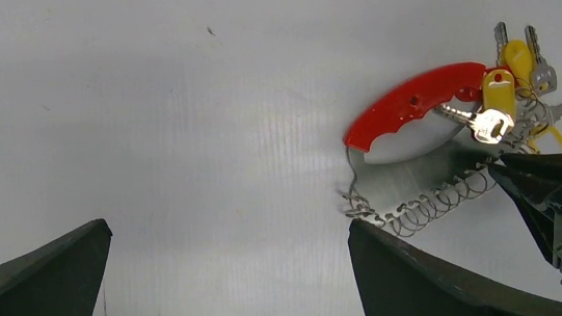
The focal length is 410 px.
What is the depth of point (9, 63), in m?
0.282
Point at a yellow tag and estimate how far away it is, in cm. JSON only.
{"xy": [498, 87], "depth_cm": 29.4}
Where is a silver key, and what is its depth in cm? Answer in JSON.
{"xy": [489, 124], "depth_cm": 29.8}
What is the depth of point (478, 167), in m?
0.310
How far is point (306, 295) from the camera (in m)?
0.320
